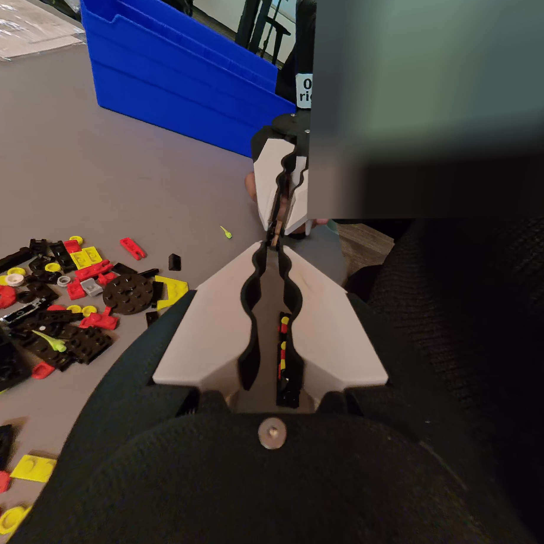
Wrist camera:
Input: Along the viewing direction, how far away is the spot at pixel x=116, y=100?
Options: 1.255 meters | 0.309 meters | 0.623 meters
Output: 0.309 meters
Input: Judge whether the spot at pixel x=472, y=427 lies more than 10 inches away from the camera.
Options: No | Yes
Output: No
